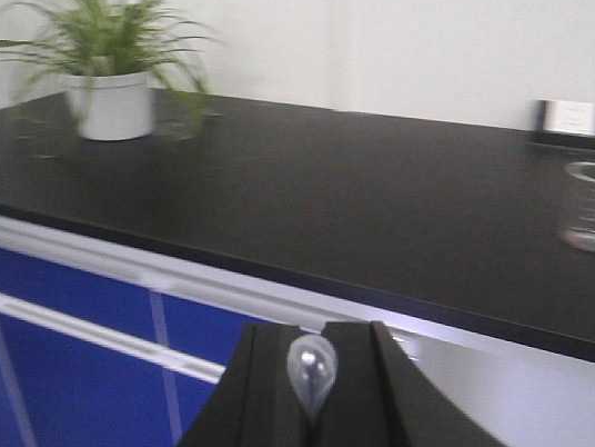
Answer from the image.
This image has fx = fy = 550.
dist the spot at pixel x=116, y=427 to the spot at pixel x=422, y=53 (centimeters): 98.5
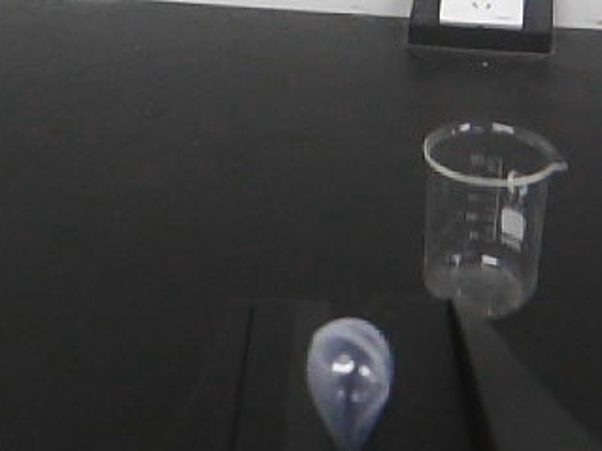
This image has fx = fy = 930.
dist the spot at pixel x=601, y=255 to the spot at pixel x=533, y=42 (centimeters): 37.7
